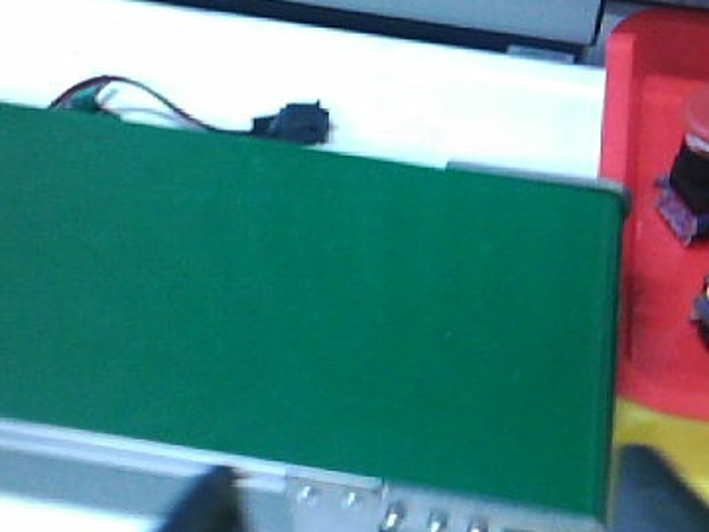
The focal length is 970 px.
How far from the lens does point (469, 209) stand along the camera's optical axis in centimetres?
39.9

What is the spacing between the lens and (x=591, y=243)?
0.388 metres

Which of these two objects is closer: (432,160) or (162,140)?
(162,140)

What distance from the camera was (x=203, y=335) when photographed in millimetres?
365

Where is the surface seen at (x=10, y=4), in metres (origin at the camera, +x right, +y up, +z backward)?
(-0.199, 0.152, -0.583)

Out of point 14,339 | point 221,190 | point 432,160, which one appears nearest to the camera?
point 14,339

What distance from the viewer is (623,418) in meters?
0.385

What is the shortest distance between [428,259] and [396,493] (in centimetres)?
9.9

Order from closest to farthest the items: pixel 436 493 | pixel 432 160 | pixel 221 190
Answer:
pixel 436 493 < pixel 221 190 < pixel 432 160

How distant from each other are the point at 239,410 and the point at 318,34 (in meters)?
0.288

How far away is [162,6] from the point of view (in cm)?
58.2

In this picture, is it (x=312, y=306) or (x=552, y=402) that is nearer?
(x=552, y=402)

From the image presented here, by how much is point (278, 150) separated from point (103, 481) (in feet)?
0.509

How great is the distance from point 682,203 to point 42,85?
13.56 inches

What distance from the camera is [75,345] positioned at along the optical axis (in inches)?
14.33

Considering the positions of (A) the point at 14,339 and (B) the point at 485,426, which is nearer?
(B) the point at 485,426

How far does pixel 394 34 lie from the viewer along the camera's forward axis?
57.3 cm

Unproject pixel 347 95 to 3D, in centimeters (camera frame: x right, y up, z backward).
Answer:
(-0.4, 9.4, -53.6)

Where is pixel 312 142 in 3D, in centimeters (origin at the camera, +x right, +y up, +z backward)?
(-2.2, 6.5, -51.2)

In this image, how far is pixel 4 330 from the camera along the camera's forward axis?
0.369 m

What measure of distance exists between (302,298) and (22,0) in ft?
1.048

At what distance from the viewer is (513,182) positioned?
1.335 ft

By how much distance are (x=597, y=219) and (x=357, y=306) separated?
108mm
